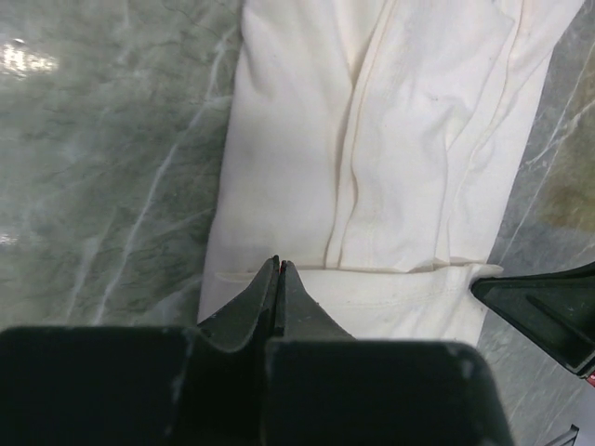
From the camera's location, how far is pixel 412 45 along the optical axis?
0.19m

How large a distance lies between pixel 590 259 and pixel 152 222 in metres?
0.52

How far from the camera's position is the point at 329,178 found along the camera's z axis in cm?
18.3

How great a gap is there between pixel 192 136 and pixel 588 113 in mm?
381

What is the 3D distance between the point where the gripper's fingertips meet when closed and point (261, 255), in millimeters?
26

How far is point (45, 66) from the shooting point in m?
0.12

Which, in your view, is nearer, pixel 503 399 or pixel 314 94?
pixel 314 94

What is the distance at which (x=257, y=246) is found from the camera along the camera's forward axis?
17.0cm

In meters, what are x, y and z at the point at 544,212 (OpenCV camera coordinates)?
(0.239, -0.013, 0.347)

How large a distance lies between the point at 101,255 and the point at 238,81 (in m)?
0.09

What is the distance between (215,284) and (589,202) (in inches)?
17.20

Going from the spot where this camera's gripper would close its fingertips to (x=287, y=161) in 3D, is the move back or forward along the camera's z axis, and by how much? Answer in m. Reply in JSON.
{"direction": "forward", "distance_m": 0.019}

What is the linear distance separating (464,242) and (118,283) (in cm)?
23.3

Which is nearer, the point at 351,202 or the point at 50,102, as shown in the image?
the point at 50,102

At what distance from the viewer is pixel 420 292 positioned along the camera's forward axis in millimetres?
236

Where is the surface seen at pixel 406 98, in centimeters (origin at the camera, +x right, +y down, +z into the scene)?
(6.0, -6.9, 19.6)

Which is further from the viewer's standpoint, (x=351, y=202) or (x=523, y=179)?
(x=523, y=179)

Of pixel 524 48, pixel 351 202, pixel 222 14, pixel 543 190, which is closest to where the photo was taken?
pixel 222 14

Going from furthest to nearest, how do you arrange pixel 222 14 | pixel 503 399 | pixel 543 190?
pixel 503 399 > pixel 543 190 > pixel 222 14

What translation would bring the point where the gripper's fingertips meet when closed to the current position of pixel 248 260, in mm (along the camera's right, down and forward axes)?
(-16, -1, 20)

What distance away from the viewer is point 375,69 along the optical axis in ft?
0.59

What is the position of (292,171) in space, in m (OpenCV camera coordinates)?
(-0.002, -0.025, 0.171)

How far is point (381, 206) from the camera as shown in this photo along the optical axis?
20.0 cm

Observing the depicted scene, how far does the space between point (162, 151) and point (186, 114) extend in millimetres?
18

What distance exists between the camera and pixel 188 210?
0.529ft

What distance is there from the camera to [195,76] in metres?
0.15

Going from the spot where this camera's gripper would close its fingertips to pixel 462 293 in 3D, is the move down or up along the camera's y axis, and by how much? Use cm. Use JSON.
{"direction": "down", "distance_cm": 3.4}
